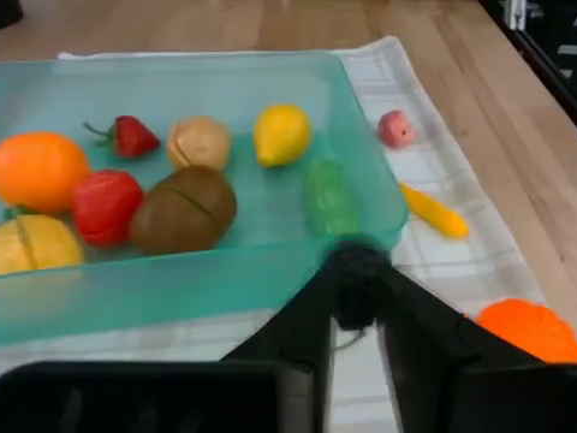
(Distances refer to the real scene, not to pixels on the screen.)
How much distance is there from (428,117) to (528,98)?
142 millimetres

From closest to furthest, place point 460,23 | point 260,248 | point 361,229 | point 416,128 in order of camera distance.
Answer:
point 260,248 < point 361,229 < point 416,128 < point 460,23

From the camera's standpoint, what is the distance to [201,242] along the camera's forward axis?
0.226 meters

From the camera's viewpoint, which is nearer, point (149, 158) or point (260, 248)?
point (260, 248)

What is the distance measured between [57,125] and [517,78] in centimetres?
46.5

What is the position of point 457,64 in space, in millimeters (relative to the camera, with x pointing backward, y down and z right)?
(-447, -181, 201)

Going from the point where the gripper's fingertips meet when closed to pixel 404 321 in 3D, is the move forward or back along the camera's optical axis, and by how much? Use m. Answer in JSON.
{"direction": "back", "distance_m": 0.036}

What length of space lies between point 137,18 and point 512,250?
1.668ft

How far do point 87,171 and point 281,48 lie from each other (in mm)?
284

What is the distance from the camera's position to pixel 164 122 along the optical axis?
327mm

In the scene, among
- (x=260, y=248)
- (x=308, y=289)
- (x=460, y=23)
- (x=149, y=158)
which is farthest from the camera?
(x=460, y=23)

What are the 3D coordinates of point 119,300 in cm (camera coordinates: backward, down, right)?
(-19.8, 4.1, -8.3)

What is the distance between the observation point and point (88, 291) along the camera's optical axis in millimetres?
187

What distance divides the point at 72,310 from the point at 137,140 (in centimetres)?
14.5

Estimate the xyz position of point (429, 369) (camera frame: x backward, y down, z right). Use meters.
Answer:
(-0.061, 0.025, 0.023)

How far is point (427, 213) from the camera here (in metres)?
0.271

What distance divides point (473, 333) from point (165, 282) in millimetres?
154

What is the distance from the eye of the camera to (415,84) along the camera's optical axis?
384mm

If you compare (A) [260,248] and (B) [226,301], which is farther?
(B) [226,301]

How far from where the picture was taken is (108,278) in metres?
0.180

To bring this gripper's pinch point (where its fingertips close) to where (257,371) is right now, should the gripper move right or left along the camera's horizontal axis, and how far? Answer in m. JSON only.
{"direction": "left", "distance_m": 0.021}

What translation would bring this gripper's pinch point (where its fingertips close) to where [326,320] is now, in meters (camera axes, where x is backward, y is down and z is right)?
(0.033, 0.000, -0.011)

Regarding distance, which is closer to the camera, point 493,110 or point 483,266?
point 483,266

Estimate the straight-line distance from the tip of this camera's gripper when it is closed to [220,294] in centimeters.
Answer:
11.5

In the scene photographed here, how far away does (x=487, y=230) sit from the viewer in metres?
0.262

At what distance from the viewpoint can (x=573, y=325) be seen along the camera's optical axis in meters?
0.220

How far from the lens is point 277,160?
28.8 centimetres
